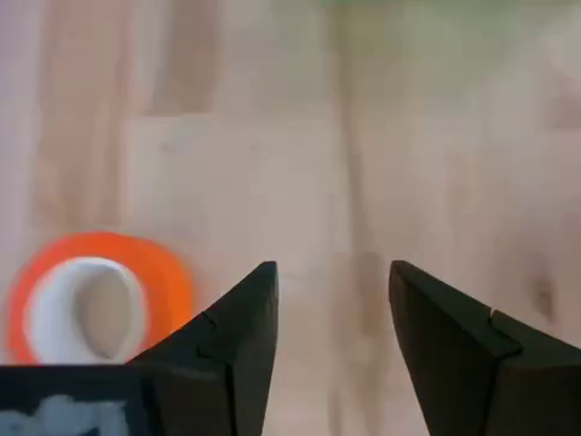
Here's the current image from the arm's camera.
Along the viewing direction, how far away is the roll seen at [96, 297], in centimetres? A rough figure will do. 17 centimetres
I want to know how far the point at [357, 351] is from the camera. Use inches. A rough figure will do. 6 inches
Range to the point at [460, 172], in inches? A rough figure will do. 6 inches
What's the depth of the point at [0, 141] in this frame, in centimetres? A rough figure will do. 19 centimetres
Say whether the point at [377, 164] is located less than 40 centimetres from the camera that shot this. yes
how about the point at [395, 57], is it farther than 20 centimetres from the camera no
